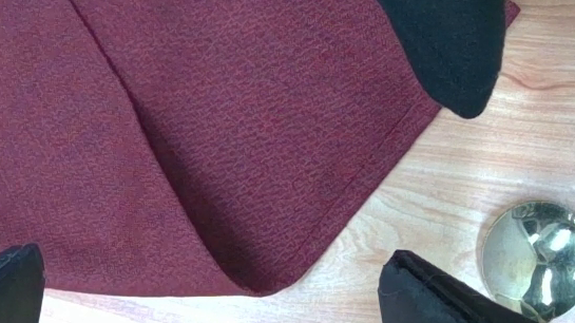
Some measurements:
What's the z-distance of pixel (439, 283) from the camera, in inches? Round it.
The camera is 5 in from pixel (439, 283).
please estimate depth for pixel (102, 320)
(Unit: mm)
About 308 mm.
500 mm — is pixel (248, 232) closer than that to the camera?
Yes.
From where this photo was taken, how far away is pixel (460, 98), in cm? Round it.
The camera is 15 cm from pixel (460, 98).
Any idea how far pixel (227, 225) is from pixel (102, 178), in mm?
My estimate is 64 mm.
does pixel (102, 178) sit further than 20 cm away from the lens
Yes.
